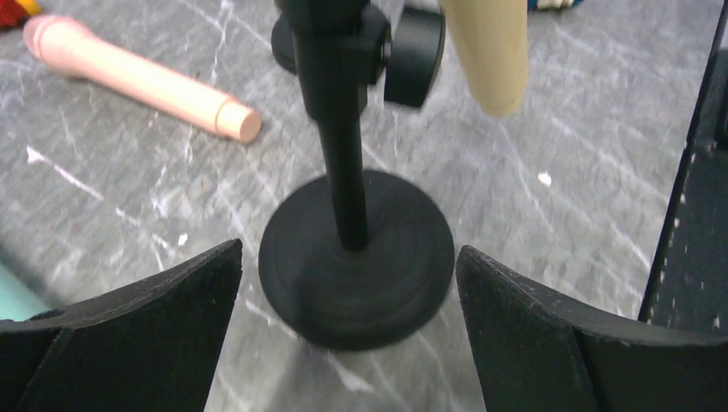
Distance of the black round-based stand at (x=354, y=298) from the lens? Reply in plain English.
19.7 cm or so.
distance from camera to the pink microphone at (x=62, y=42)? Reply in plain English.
Estimated at 30.2 cm.
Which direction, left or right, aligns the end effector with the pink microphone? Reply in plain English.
Left, no doubt.
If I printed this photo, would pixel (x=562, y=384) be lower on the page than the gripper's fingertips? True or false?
True.
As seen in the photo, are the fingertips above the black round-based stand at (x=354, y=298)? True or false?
True.
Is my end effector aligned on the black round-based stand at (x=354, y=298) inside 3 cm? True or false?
False
